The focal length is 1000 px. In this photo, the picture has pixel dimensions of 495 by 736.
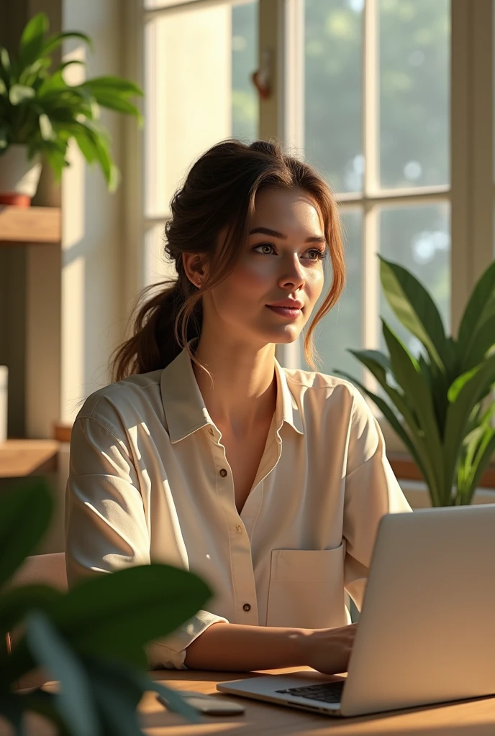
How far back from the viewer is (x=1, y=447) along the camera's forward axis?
11.2ft

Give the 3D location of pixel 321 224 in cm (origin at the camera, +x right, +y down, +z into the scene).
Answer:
(14, -27, 188)

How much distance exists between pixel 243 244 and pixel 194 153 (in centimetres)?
213

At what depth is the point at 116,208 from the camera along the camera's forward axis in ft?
12.6

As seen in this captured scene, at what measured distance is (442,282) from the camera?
2.93m

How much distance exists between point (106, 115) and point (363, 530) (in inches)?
96.9

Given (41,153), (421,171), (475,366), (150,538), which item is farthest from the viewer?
(41,153)

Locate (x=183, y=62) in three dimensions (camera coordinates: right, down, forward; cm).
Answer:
(-24, -115, 377)

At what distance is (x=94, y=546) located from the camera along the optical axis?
4.91 feet

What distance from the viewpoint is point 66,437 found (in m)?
3.67

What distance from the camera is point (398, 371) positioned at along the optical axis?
89.7 inches

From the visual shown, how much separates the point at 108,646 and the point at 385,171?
9.34 ft

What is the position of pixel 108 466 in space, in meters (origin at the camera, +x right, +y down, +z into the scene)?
(-0.22, 0.16, 1.59)

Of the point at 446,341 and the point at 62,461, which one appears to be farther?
the point at 62,461

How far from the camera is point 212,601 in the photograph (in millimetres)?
376

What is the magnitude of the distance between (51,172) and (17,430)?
996mm

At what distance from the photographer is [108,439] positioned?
1.64 m

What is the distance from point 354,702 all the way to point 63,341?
270 cm

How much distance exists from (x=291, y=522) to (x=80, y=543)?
0.42 metres

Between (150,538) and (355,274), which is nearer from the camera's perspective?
(150,538)

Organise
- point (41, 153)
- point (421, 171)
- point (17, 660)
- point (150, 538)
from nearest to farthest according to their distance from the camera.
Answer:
point (17, 660)
point (150, 538)
point (421, 171)
point (41, 153)

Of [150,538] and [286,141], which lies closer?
[150,538]

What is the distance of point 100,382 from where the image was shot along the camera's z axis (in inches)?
149
